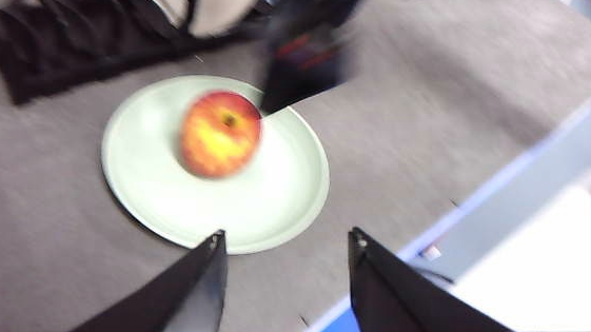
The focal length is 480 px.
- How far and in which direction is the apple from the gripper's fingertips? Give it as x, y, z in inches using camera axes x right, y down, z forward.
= (-2.2, -1.5, 10.3)
